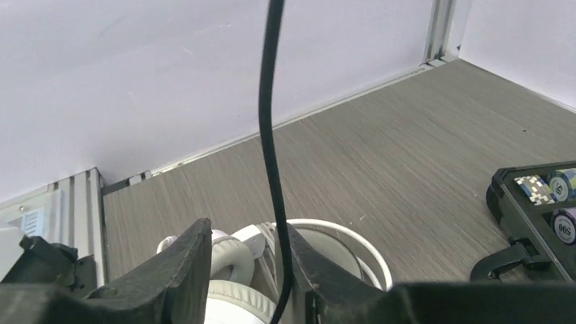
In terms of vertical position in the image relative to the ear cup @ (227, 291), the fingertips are further up.
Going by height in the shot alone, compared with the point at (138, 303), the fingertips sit higher.
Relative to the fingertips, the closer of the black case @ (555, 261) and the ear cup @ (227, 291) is the ear cup.
